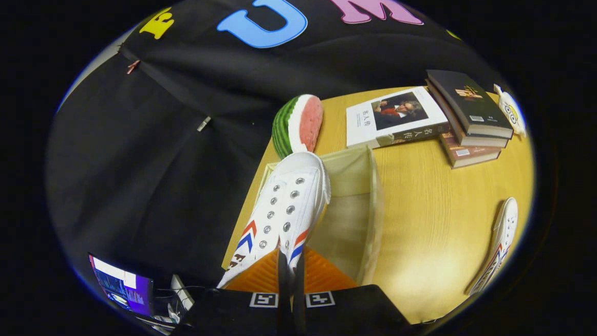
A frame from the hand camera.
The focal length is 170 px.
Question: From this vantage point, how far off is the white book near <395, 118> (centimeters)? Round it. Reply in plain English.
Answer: I'd estimate 35 cm.

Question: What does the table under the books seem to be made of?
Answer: Light-coloured wood

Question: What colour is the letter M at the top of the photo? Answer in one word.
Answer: Pink

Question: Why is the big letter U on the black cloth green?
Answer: It's actually blue.

